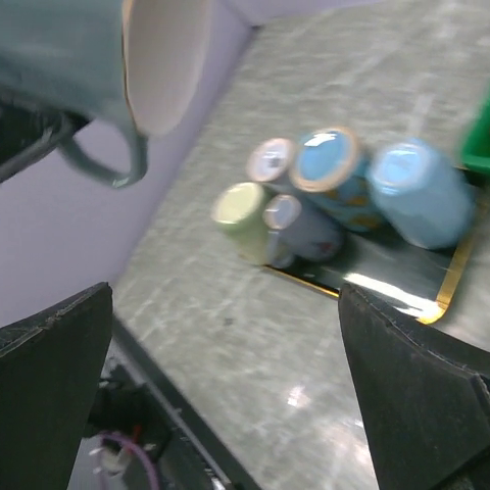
What sign is the tray at pixel (x=409, y=276)'s horizontal offset from centre if rightward counts as positive, positive or negative?
Positive
Placing a thin print of this photo face up on a lightbox and looking down, which side would the tray at pixel (x=409, y=276) appear on: right or left?
Right
